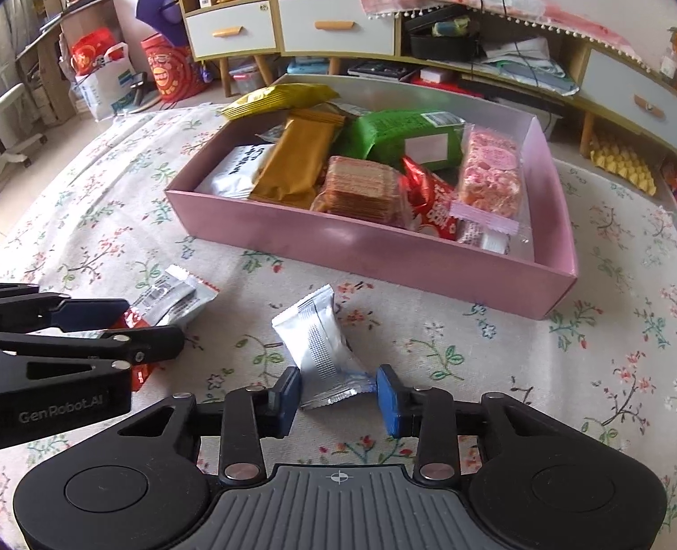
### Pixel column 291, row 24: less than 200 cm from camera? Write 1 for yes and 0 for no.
1

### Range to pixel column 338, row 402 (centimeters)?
That's 14.6 cm.

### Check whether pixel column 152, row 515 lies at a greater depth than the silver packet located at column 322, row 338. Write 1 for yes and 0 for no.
0

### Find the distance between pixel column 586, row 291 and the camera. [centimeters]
I'd estimate 18.1 cm.

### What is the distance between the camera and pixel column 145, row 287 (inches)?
That's 7.8 in.

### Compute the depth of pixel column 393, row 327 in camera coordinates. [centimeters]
It's 17.7 cm away.

